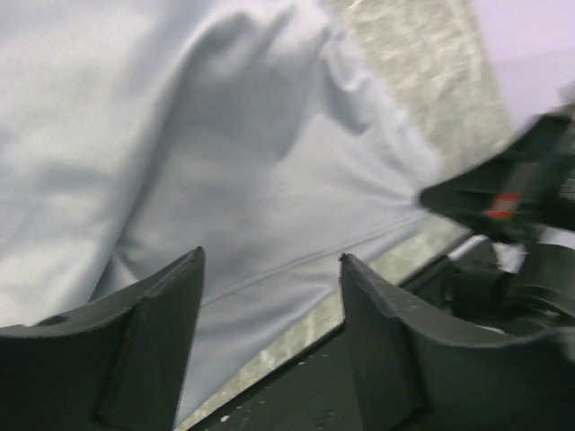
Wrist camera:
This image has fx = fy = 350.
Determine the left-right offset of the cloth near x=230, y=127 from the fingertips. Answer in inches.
1.5 inches left
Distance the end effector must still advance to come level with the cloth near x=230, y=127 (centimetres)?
13.5 centimetres
